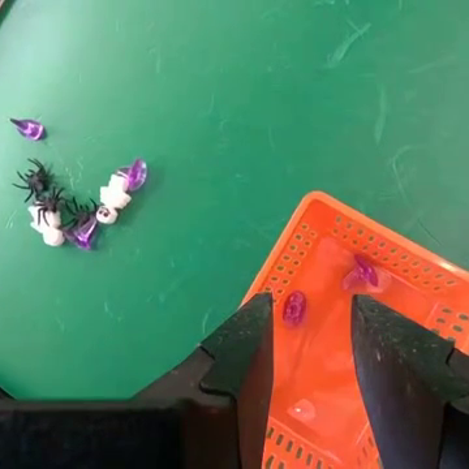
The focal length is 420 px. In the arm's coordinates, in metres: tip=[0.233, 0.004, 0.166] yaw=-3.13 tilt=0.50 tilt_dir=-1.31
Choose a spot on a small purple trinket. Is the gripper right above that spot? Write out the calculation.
Small purple trinket: pixel (295, 300)
Going straight down, the gripper lands at: (325, 301)
Offset right in the picture ~ -0.019 m
Offset up in the picture ~ 0.001 m
Picture right, in the arm's axes = (cos(yaw), sin(yaw)) = (cos(-3.13), sin(-3.13)) = (-1.000, -0.012)
Picture up, in the arm's axes = (-sin(yaw), cos(yaw)) = (0.012, -1.000)
Move = offset right * picture right + offset up * picture up = -0.019 * (-1.000, -0.012) + 0.001 * (0.012, -1.000) = (0.019, -0.001) m
New position = tip + move = (0.233, 0.004) + (0.019, -0.001) = (0.252, 0.003) m
Length of the move = sqrt(0.019**2 + (-0.001)**2) = 0.019 m
Lined up (within 0.02 m)? 0.019 < 0.02, so yes
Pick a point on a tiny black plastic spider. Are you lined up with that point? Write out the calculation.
Tiny black plastic spider: pixel (38, 177)
Going straight down, the gripper lands at: (325, 301)
Offset right in the picture ~ -0.217 m
Offset up in the picture ~ 0.094 m
Picture right, in the arm's axes = (cos(yaw), sin(yaw)) = (cos(-3.13), sin(-3.13)) = (-1.000, -0.012)
Picture up, in the arm's axes = (-sin(yaw), cos(yaw)) = (0.012, -1.000)
Move = offset right * picture right + offset up * picture up = -0.217 * (-1.000, -0.012) + 0.094 * (0.012, -1.000) = (0.218, -0.091) m
New position = tip + move = (0.233, 0.004) + (0.218, -0.091) = (0.451, -0.087) m
Length of the move = sqrt(0.218**2 + (-0.091)**2) = 0.236 m
Lined up (within 0.02 m)? 0.236 >= 0.02, so no
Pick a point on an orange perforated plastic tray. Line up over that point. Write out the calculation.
Orange perforated plastic tray: pixel (318, 437)
Going straight down, the gripper lands at: (325, 301)
Offset right in the picture ~ -0.006 m
Offset up in the picture ~ -0.087 m
Picture right, in the arm's axes = (cos(yaw), sin(yaw)) = (cos(-3.13), sin(-3.13)) = (-1.000, -0.012)
Picture up, in the arm's axes = (-sin(yaw), cos(yaw)) = (0.012, -1.000)
Move = offset right * picture right + offset up * picture up = -0.006 * (-1.000, -0.012) + (-0.087) * (0.012, -1.000) = (0.005, 0.087) m
New position = tip + move = (0.233, 0.004) + (0.005, 0.087) = (0.238, 0.091) m
Length of the move = sqrt(0.005**2 + 0.087**2) = 0.087 m
Lined up before moving (within 0.02 m)? 0.087 >= 0.02, so no
